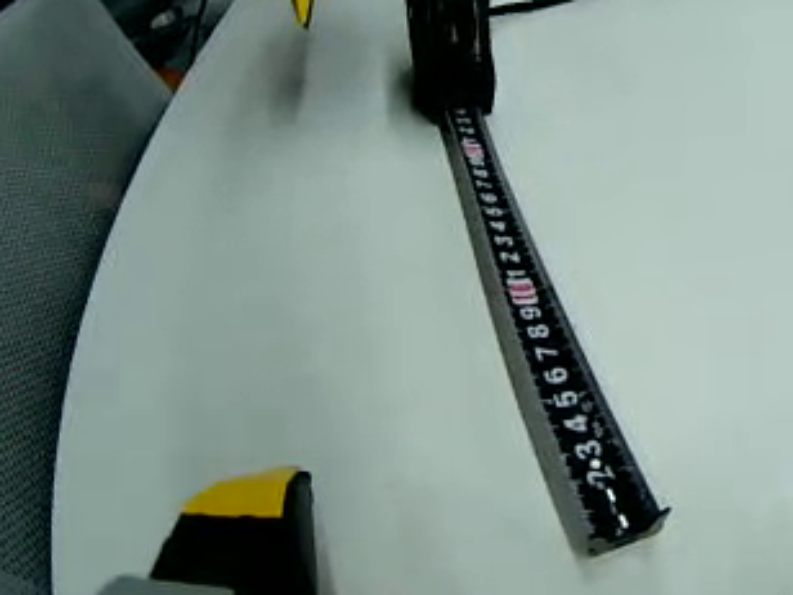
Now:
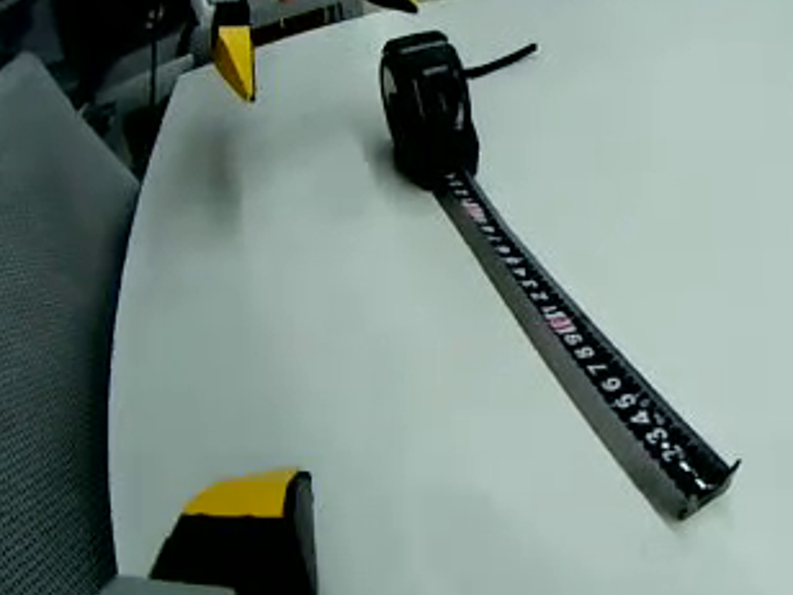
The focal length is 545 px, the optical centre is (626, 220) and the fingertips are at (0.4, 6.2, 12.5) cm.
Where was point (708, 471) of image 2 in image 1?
[636, 508]
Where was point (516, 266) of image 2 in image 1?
[496, 219]
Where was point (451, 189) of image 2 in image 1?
[457, 126]
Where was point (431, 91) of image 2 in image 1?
[444, 19]
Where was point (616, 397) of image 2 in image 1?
[556, 393]
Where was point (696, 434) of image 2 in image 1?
[633, 458]
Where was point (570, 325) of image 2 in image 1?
[533, 296]
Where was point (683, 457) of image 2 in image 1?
[612, 483]
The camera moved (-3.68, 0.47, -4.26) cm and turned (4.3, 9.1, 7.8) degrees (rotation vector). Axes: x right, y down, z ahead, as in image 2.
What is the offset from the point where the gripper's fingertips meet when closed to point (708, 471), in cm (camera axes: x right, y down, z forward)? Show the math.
In image 1: (636, 508)
Lens distortion: significant, but it mostly cancels in the depth
Corrected for the turn = (636, 508) rotated by (-4.3, -9.1, -7.8) degrees = (592, 566)
Parallax in x = 592 - 708 = -116 px
Pixels from centre = 592 - 626 = -34 px
Depth = (focal length × move right - pixels from centre × move ahead) / parallax = (545 × (-3.68) - (-34) × (-4.26)) / (-116) = (-2005.6 - 144.84) / (-116) = -2150.44 / (-116) = 18.5 cm
Right of the camera ≈ 3.1 cm
Down from the camera ≈ 9.2 cm
From the fingertips = (right, down, depth) - fingertips = (3.1, 9.2, 18.5) - (0.4, 6.2, 12.5) = (2.7, 3.0, 6.0) cm
Is that point where the fingertips would close? no
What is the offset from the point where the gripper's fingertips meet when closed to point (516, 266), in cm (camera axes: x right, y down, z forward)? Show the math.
In image 1: (496, 219)
Lens distortion: small
Corrected for the turn = (496, 219) rotated by (-4.3, -9.1, -7.8) degrees = (404, 286)
Parallax in x = 404 - 516 = -112 px
Pixels from centre = 404 - 626 = -222 px
Depth = (focal length × move right - pixels from centre × move ahead) / parallax = (545 × (-3.68) - (-222) × (-4.26)) / (-112) = (-2005.6 - 945.72) / (-112) = -2951.32 / (-112) = 26.4 cm
Right of the camera = (x - centre x) × depth / focal length = (516 - 626) × 26.4 / 545 = -5.3 cm
Down from the camera = (y - centre y) × depth / focal length = (266 - 220) × 26.4 / 545 = 2.2 cm
From the fingertips = (right, down, depth) - fingertips = (-5.3, 2.2, 26.4) - (0.4, 6.2, 12.5) = (-5.7, -4.0, 13.9) cm
Is that point where the fingertips would close? no
